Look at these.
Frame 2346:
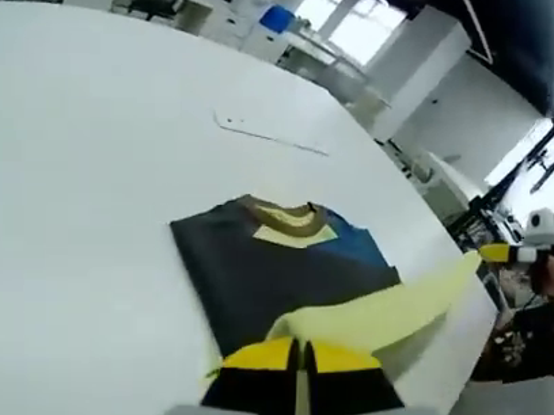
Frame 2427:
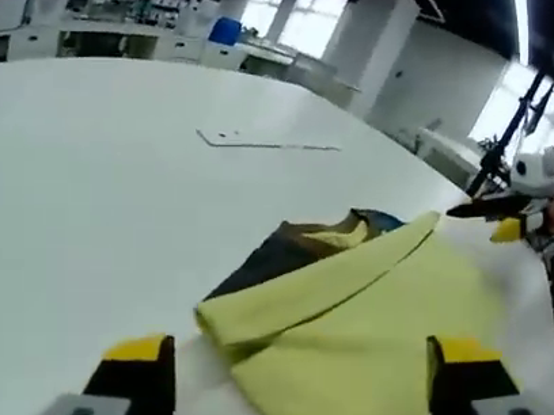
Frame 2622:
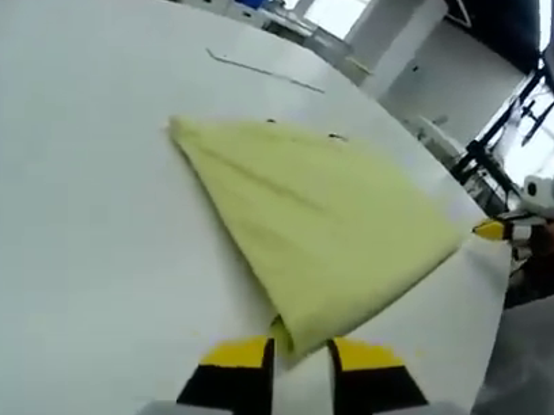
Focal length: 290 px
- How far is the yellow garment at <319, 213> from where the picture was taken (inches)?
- around 9.6 inches
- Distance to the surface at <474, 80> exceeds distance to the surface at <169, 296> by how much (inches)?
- around 145.6 inches
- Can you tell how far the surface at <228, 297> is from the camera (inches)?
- around 5.8 inches
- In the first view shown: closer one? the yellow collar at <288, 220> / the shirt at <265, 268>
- the shirt
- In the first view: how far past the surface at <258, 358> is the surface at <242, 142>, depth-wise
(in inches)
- around 15.6 inches
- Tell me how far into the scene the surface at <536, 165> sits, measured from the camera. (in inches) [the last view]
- around 124.0 inches
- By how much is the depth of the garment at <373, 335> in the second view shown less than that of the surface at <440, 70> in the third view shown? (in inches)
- 157.4 inches
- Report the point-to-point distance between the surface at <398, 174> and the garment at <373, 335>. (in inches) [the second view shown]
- around 18.5 inches
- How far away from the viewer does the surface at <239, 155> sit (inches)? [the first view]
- around 17.9 inches
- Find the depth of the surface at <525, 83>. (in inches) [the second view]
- around 123.3 inches
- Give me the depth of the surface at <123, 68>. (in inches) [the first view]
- around 17.8 inches
